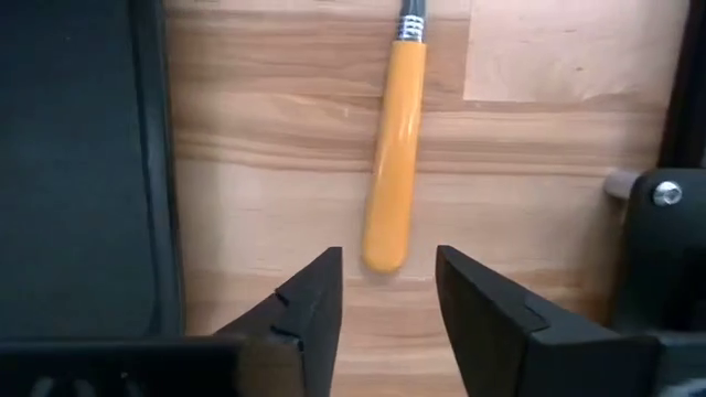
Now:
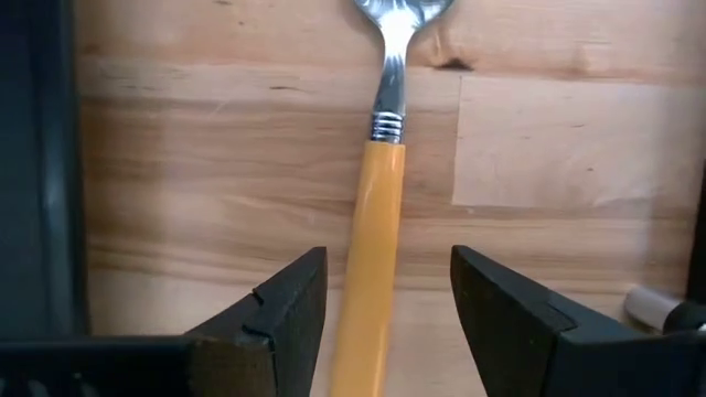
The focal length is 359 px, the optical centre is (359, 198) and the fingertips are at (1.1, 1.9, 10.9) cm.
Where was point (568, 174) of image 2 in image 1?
[561, 73]
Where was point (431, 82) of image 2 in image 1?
out of view
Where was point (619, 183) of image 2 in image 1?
[603, 81]
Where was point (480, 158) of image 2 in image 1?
[487, 60]
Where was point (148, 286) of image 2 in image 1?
[218, 172]
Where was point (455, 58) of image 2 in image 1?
out of view
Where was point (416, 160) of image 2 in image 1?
[434, 61]
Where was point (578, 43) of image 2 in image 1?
out of view
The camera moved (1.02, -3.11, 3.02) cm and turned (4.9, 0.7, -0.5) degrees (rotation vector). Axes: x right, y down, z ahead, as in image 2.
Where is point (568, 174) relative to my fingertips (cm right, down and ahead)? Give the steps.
Same point in image 1: (561, 73)
Lens distortion: small
Without the rotation = (561, 73) rotated by (-4.9, -0.7, 0.5) degrees = (551, 109)
Disparity in y = 109 − 174 = -65 px
Pixels from centre = 109 − 198 = -89 px
Depth = (focal length × move down − pixels from centre × move ahead) / disparity = (359 × (-3.11) − (-89) × 3.02) / (-65) = (-1116.49 − (-268.78)) / (-65) = -847.71 / (-65) = 13.0 cm
Right of the camera = (x − centre x) × depth / focal length = (568 − 359) × 13.0 / 359 = 7.6 cm
Down from the camera = (y − centre y) × depth / focal length = (174 − 198) × 13.0 / 359 = -0.9 cm
From the fingertips = (right, down, depth) − fingertips = (7.6, -0.9, 13.0) − (1.1, 1.9, 10.9) = (6.5, -2.8, 2.1) cm
If I closed now, would that point be between the fingertips? no
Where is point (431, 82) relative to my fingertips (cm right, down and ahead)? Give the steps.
Same point in image 1: out of view, so can't triangulate
Depth by eye ≈ 12.1 cm
Right of the camera = (x − centre x) × depth / focal length = (431 − 359) × 12.1 / 359 = 2.4 cm
Down from the camera = (y − centre y) × depth / focal length = (82 − 198) × 12.1 / 359 = -3.9 cm
From the fingertips = (right, down, depth) − fingertips = (2.4, -3.9, 12.1) − (1.1, 1.9, 10.9) = (1.3, -5.8, 1.2) cm
If I closed now, would that point be between the fingertips? no
